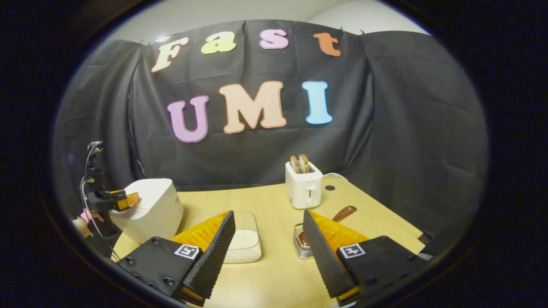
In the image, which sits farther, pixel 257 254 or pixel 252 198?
pixel 252 198

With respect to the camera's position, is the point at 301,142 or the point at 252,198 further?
the point at 301,142

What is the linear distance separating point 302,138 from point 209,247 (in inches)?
31.50

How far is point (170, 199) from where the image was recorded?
38.2cm

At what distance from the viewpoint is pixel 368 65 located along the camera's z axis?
2.403 ft

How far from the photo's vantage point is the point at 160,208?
311 millimetres

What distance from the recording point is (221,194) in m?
0.672

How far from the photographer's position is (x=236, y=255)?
0.270 metres

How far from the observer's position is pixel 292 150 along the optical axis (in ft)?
2.732

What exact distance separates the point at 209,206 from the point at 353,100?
3.531 feet

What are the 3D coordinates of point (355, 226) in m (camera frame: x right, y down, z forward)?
(0.299, 0.298, 0.400)

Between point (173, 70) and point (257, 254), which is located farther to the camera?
point (173, 70)

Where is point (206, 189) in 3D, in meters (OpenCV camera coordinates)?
(-0.432, 0.258, 0.830)

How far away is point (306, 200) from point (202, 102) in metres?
0.780

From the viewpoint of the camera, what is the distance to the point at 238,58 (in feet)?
2.160

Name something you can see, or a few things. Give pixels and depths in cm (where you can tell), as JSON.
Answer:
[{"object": "wooden spoon", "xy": [344, 212]}, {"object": "wooden table", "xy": [271, 269]}, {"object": "cooker", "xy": [150, 208]}, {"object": "white toaster", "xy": [304, 185], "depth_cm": 51.3}, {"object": "wire chopstick holder", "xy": [301, 244]}]

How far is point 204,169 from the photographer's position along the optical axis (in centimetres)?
79.9

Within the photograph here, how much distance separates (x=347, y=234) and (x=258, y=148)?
29.39 inches
